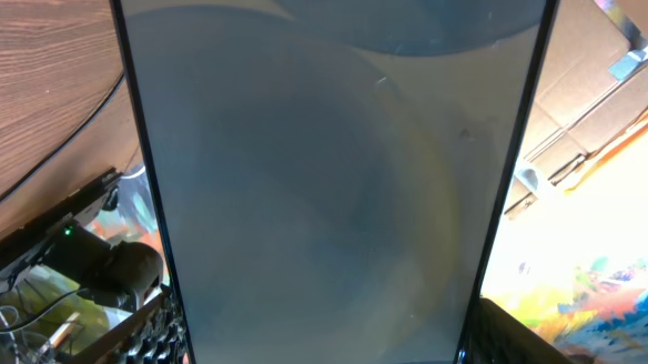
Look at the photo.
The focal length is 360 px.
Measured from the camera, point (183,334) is 0.092 metres away.
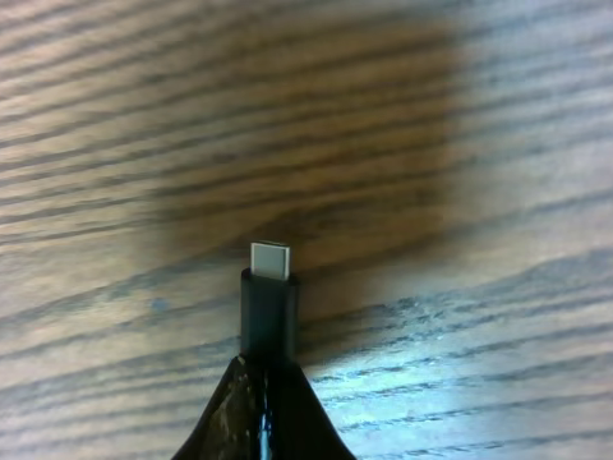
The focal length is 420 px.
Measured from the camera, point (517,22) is 0.070 metres away.
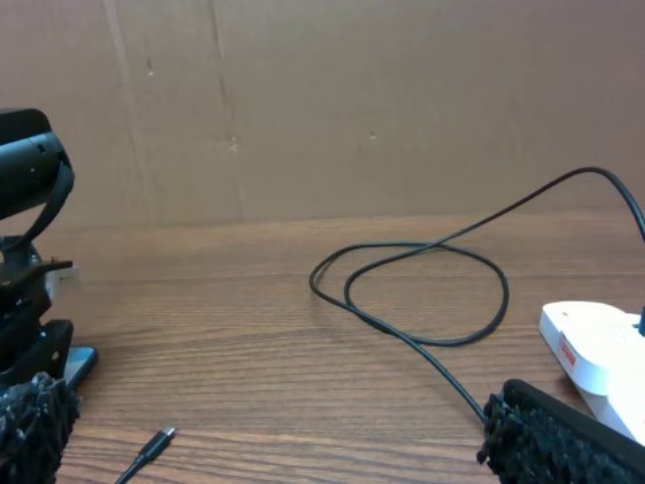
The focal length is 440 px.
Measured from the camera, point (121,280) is 0.512 metres away.
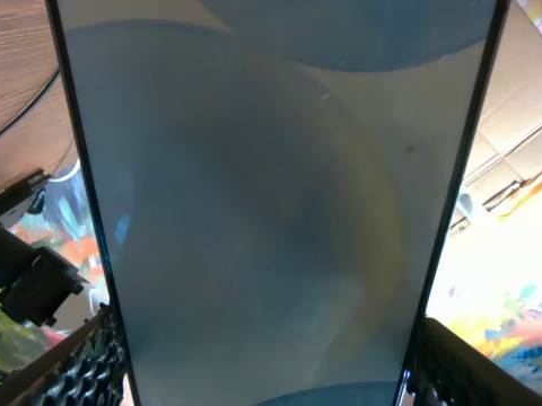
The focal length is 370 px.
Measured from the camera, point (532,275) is 1.053 metres away.
